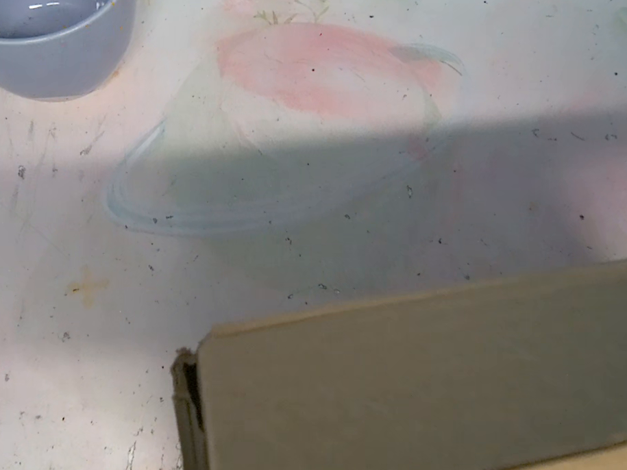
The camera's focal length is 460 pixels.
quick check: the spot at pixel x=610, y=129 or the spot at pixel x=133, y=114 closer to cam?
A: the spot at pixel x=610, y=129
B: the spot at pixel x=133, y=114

B

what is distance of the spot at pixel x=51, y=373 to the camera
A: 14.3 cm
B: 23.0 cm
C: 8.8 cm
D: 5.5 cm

B

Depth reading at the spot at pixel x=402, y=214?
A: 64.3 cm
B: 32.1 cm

B

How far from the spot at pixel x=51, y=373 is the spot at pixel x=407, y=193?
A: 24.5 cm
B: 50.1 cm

A

